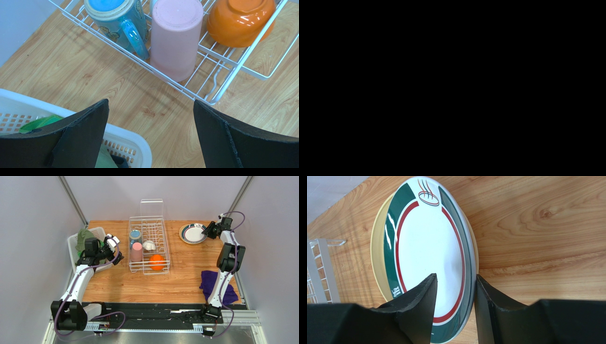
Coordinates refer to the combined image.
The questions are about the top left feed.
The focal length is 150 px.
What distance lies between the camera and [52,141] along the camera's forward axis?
64mm

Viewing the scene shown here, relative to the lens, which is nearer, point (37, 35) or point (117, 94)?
point (117, 94)

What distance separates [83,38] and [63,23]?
92 mm

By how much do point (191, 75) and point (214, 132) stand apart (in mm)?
247

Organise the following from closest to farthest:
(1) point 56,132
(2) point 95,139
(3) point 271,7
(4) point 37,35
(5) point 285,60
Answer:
(1) point 56,132, (2) point 95,139, (3) point 271,7, (5) point 285,60, (4) point 37,35

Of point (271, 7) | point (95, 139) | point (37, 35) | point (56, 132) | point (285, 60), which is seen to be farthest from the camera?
point (37, 35)

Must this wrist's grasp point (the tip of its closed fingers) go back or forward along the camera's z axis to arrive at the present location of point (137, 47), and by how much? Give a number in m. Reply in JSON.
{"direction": "forward", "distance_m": 0.092}

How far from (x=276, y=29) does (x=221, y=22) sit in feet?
0.549

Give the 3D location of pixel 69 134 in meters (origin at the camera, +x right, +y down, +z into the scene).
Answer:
(-0.043, 0.026, 0.078)

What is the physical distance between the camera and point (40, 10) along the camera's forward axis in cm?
42.5

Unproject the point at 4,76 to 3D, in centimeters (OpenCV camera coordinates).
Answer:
(-42.0, -2.5, 42.9)

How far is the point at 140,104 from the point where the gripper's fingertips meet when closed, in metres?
0.198

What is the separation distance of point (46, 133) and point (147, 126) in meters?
0.272

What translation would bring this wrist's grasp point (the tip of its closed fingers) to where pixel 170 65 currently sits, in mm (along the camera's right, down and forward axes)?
(31, -50, 86)

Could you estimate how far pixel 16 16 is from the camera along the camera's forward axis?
396 mm

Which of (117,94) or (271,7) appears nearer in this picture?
(271,7)

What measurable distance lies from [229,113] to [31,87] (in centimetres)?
49.5

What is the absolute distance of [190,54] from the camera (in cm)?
22.1

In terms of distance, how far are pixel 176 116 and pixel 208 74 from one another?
0.116 m

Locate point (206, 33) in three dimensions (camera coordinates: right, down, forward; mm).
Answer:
(122, -115, 334)

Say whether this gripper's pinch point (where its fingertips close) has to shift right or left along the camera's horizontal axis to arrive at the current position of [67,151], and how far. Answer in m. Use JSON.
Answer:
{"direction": "left", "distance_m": 0.042}

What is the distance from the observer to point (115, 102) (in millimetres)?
355

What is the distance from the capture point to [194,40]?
19.8 cm

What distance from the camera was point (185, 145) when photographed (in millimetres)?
308

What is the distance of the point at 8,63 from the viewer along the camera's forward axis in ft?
1.435

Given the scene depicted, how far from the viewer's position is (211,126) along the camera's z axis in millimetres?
107

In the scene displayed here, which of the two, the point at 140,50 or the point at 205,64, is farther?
the point at 205,64
